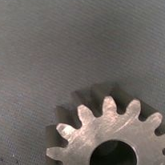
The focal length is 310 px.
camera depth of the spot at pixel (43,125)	12.1 cm
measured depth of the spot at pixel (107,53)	12.1 cm
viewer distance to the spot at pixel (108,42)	12.0 cm
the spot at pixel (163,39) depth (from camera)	12.3 cm
